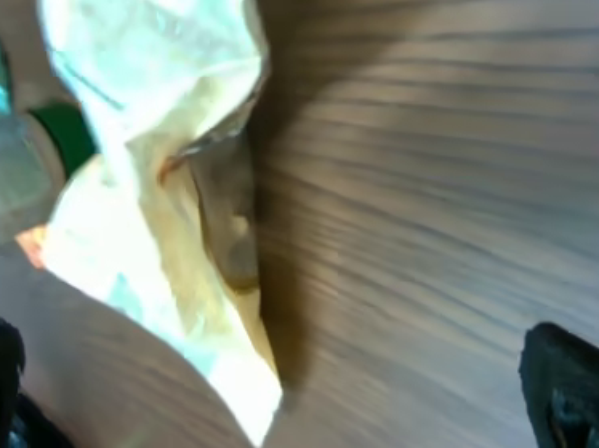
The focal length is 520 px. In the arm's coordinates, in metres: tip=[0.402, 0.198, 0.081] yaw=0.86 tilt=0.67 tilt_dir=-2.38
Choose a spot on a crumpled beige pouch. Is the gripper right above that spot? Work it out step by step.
Crumpled beige pouch: at (151, 48)
Spot straight below the gripper: (463, 189)
Gap right in the image: about -0.070 m
Gap up in the image: about 0.043 m
Image right, in the arm's axes = (cos(yaw), sin(yaw)) = (cos(0.86), sin(0.86)) = (0.652, 0.758)
Image up, in the arm's axes = (-sin(yaw), cos(yaw)) = (-0.758, 0.652)
Move = gap right * image right + gap up * image up = -0.070 * (0.652, 0.758) + 0.043 * (-0.758, 0.652) = (-0.078, -0.025) m
New position = tip + move = (0.402, 0.198) + (-0.078, -0.025) = (0.324, 0.173) m
Length of the move = sqrt((-0.078)^2 + (-0.025)^2) = 0.082 m
Lined up (within 0.02 m)? 0.082 >= 0.02, so no
